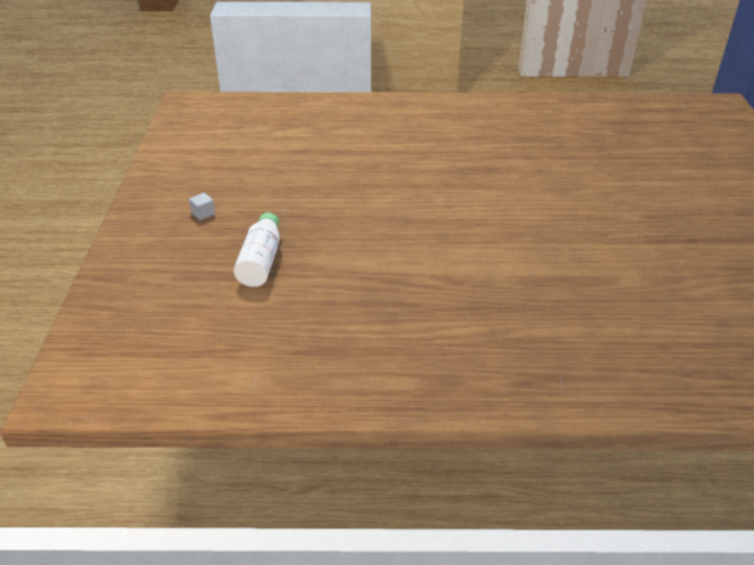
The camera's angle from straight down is 51°.
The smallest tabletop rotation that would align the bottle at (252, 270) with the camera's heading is 6°.
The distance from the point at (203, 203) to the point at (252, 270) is 193 mm.
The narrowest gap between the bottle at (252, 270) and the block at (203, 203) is 92 mm.
